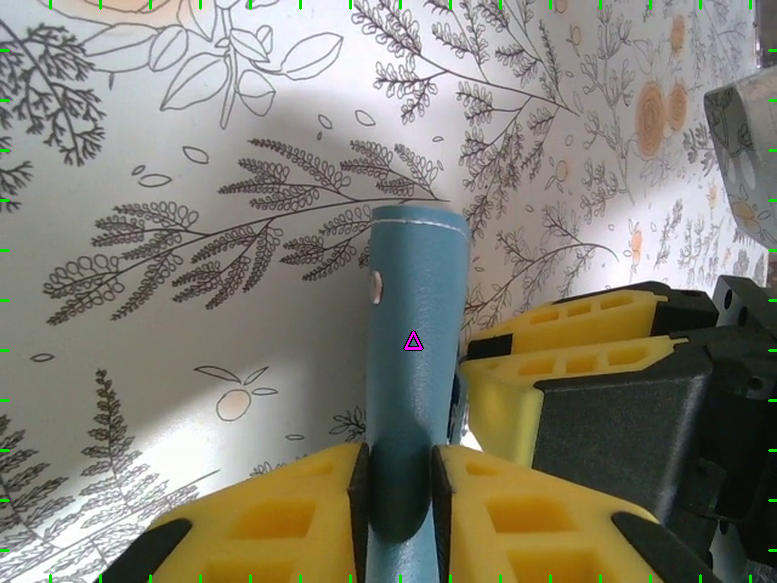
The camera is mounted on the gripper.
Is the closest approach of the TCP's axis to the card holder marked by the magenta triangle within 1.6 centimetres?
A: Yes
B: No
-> B: No
